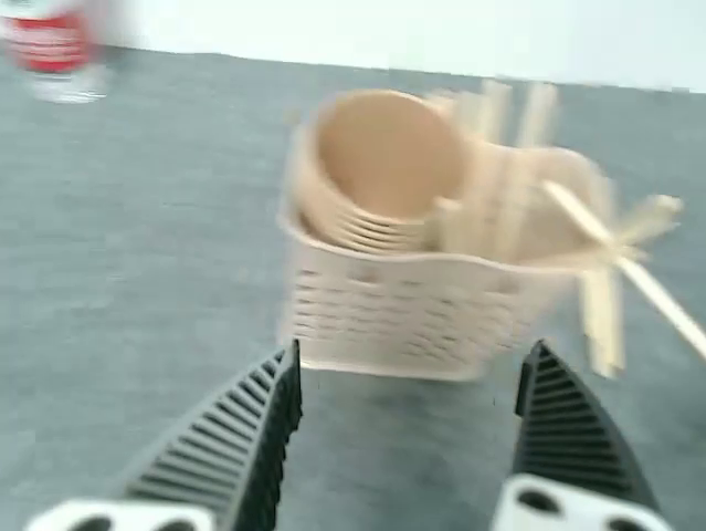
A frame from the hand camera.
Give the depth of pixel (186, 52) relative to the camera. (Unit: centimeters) Relative to the camera, pixel (186, 52) sits at a depth of 46.5cm.
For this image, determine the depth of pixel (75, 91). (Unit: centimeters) The distance from the camera to pixel (75, 91) is 42.4cm.
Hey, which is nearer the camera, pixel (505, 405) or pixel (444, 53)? Of the two, pixel (505, 405) and pixel (444, 53), the one nearest the camera is pixel (505, 405).
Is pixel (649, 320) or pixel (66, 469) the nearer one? Between pixel (649, 320) and pixel (66, 469), the one that comes first in depth is pixel (66, 469).
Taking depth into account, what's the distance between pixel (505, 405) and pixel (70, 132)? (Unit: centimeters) Pixel (505, 405) and pixel (70, 132) are 38.7cm apart.
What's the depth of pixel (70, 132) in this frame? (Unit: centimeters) The distance from the camera to pixel (70, 132) is 40.1cm.
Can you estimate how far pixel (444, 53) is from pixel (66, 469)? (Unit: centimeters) The actual distance between pixel (66, 469) and pixel (444, 53) is close to 43.9cm.
